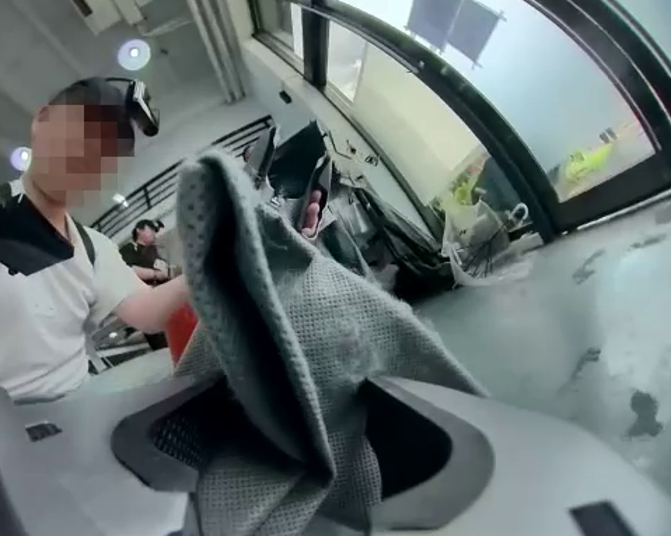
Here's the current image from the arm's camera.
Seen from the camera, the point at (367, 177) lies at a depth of 183.6 centimetres.
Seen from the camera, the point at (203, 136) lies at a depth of 279.7 centimetres.
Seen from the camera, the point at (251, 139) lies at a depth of 292.5 centimetres.
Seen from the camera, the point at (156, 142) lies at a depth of 263.7 centimetres.
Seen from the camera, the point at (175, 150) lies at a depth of 268.4 centimetres.
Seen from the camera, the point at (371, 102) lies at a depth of 163.0 centimetres.
